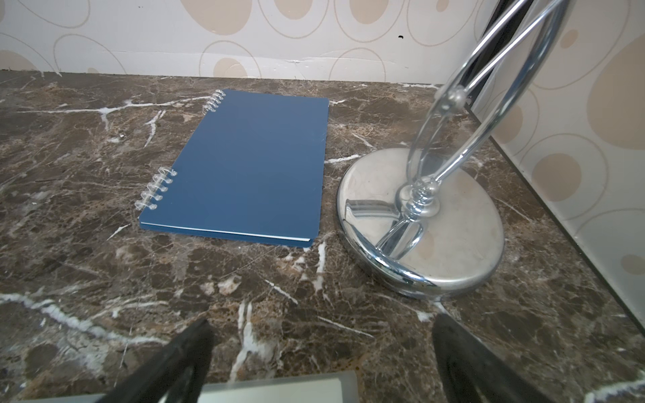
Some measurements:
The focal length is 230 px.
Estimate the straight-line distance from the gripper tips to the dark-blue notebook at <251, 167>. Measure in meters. approx. 0.173m
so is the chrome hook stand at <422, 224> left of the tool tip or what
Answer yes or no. no
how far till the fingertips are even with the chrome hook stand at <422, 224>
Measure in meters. approx. 0.095m
